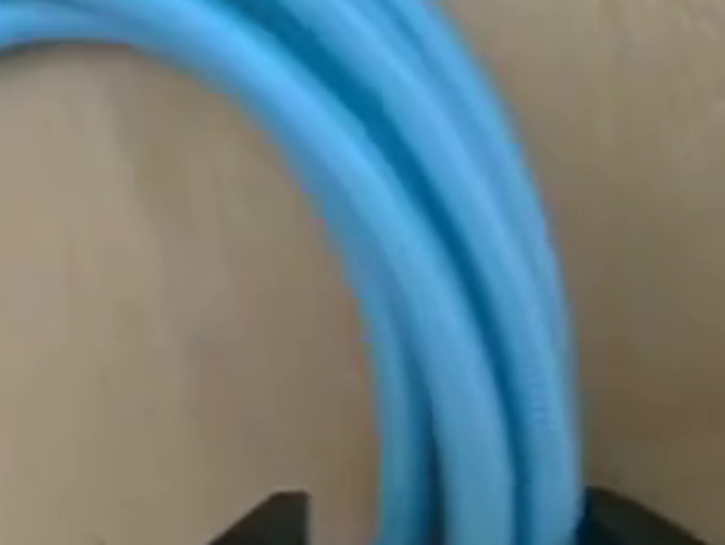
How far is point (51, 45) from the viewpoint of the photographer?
11.1cm

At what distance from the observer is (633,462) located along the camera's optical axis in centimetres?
10.2

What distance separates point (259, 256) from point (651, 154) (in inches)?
1.63

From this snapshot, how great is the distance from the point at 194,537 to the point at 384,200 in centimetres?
4.9

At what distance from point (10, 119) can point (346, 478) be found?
5.5 cm

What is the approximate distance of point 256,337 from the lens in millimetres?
111

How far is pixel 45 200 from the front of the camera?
0.378 feet

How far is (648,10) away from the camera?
9.8 centimetres

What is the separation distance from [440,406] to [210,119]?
39mm

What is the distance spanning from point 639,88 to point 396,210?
27mm

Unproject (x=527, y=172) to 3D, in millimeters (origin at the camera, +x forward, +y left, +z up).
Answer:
(98, -16, 9)

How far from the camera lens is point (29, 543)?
12.2cm

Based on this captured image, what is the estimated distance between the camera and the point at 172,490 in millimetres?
116

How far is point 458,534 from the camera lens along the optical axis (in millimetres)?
95

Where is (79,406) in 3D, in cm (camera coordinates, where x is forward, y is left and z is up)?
(11.8, 3.4, -1.6)

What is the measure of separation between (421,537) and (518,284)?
0.028 meters

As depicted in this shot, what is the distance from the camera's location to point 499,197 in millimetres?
95

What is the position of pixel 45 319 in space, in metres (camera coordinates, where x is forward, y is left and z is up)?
(0.117, 0.037, -0.006)
